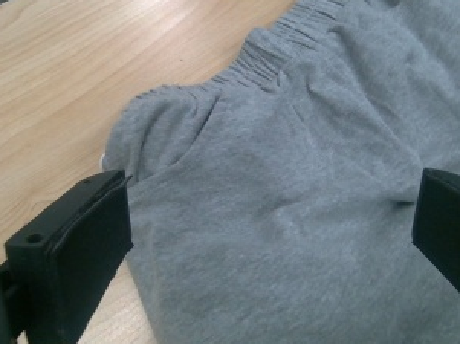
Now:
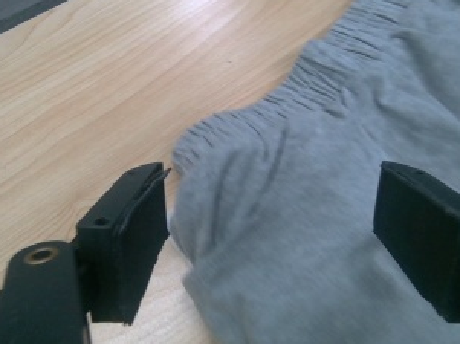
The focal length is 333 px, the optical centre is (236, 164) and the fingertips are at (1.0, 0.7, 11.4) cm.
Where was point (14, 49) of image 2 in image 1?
out of view
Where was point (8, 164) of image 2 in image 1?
out of view
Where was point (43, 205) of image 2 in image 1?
out of view
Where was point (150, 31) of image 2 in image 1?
[103, 29]
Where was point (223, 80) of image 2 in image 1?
[175, 77]
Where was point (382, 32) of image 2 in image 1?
[321, 26]
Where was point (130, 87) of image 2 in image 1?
[83, 85]
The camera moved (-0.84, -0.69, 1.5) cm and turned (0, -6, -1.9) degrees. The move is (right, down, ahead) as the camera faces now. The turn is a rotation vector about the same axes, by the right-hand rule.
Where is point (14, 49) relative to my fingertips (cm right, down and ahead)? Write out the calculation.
Match in image 1: out of view, so can't triangulate
Depth ≈ 25.8 cm
Right of the camera ≈ -17.4 cm
Down from the camera ≈ -9.0 cm
Offset = (right, down, depth) - fingertips = (-17.4, -9.0, 25.8) - (1.0, 0.7, 11.4) = (-18.4, -9.7, 14.4) cm
Between the fingers? no
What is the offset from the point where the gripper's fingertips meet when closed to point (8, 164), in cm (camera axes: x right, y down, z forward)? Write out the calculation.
Match in image 1: out of view, so can't triangulate
Depth ≈ 21.3 cm
Right of the camera ≈ -14.8 cm
Down from the camera ≈ 0.0 cm
Offset = (right, down, depth) - fingertips = (-14.8, 0.0, 21.3) - (1.0, 0.7, 11.4) = (-15.8, -0.7, 9.9) cm
Between the fingers? no
